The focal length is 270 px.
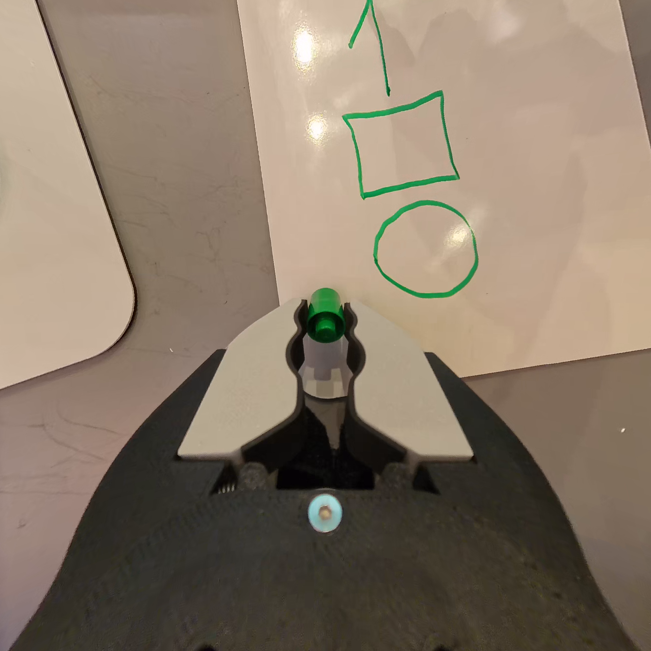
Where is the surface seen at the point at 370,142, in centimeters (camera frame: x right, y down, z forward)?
(2.5, -10.3, 15.4)

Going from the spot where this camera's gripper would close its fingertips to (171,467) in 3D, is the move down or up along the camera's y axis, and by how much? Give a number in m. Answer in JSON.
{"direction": "down", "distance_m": 0.042}

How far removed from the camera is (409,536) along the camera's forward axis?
46 millimetres

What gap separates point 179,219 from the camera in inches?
5.79

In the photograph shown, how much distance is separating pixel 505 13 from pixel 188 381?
0.263 m

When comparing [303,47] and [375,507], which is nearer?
[375,507]

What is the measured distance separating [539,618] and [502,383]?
0.131m

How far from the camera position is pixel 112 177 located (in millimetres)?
146

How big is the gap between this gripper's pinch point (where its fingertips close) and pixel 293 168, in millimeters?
79

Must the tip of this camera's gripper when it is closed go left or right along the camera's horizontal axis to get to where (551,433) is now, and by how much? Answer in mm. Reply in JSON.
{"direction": "right", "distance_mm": 123}

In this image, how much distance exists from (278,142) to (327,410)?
14.9 cm

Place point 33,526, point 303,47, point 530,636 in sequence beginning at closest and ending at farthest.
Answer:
point 530,636 → point 33,526 → point 303,47

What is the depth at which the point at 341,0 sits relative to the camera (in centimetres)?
15.8

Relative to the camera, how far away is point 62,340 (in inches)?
5.43

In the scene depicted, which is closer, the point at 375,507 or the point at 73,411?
the point at 375,507

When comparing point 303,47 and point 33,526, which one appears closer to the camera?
point 33,526

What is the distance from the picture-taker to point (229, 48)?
0.503 feet

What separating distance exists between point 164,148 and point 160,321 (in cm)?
9.5

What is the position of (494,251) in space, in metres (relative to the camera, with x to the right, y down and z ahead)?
(0.095, -0.042, 0.154)

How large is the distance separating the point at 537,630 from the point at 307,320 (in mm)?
102

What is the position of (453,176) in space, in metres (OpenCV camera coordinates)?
(0.073, -0.085, 0.155)

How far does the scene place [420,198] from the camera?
0.504 feet

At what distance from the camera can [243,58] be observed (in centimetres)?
15.4

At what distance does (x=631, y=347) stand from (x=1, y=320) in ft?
1.102

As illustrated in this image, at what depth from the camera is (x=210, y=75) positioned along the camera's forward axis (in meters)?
0.152

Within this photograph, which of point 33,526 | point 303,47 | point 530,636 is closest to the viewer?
point 530,636

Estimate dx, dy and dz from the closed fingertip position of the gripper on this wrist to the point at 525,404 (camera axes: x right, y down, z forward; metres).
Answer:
(0.109, 0.054, 0.007)
